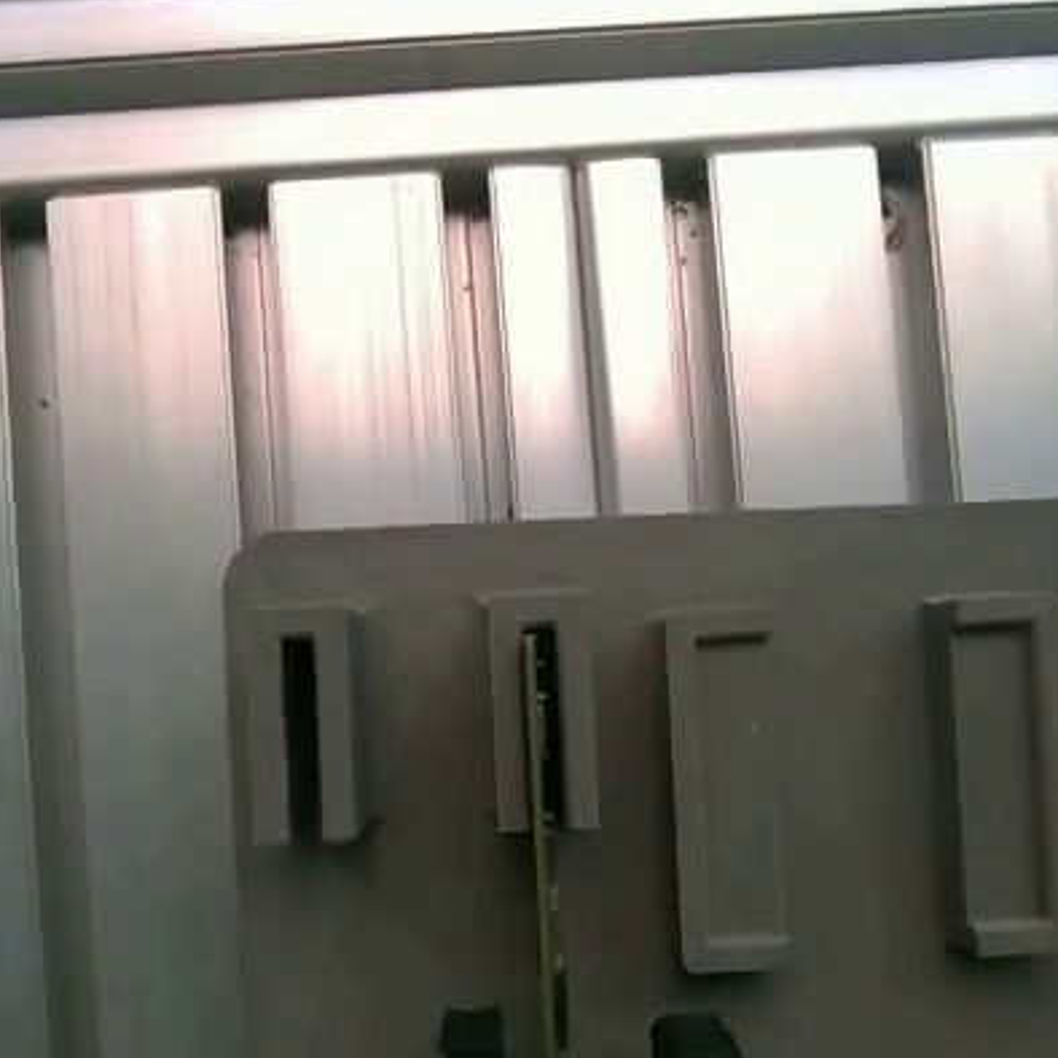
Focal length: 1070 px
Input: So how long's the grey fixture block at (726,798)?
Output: 6 centimetres
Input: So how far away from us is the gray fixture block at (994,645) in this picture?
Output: 17 centimetres
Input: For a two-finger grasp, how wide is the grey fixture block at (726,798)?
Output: 2 centimetres
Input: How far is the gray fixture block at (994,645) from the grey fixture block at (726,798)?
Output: 5 centimetres
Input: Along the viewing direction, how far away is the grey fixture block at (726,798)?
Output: 17 centimetres
